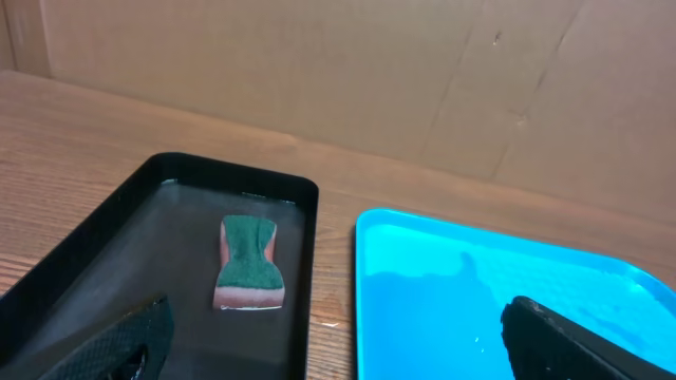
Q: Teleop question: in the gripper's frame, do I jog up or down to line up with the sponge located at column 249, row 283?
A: down
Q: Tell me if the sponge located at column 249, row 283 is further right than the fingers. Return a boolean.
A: false
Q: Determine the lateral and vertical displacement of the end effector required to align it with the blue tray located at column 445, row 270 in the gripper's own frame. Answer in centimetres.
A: right by 11.8 centimetres, down by 17.8 centimetres
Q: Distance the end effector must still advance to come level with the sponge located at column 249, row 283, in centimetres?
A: 14.1 centimetres
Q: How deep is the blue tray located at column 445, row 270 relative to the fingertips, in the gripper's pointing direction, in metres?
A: 0.236 metres
